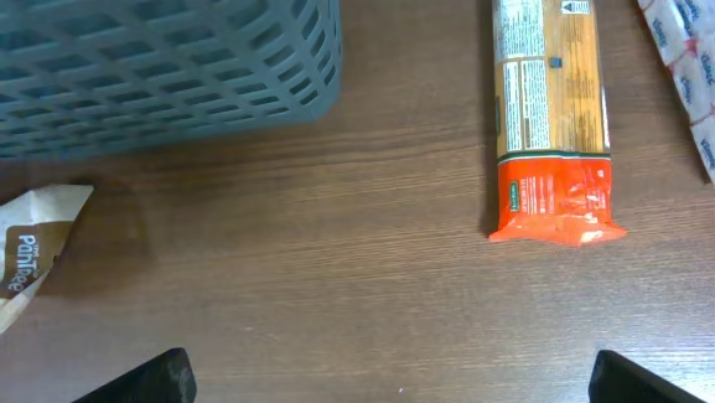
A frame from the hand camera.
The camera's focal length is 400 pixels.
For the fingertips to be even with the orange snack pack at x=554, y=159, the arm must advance 23 cm.
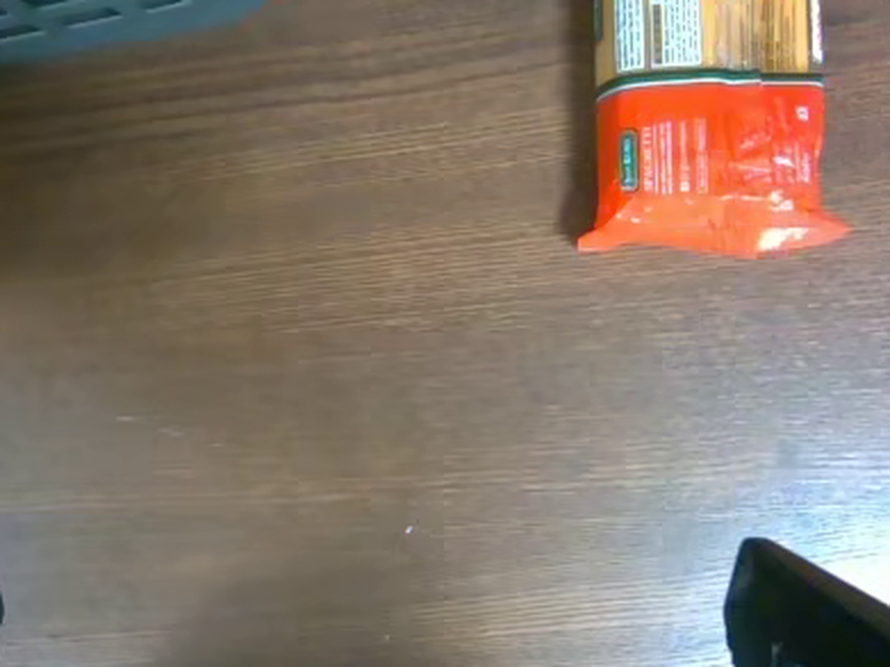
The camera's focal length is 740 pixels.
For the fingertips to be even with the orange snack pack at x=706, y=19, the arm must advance 24 cm.
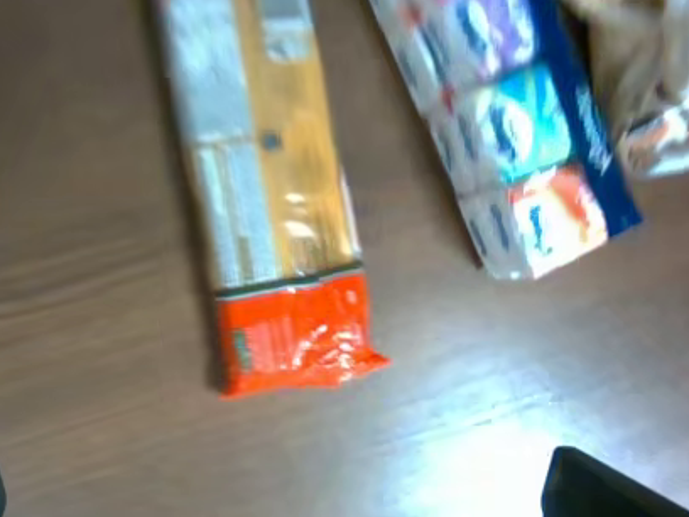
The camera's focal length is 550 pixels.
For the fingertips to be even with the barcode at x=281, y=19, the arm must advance 26 cm.
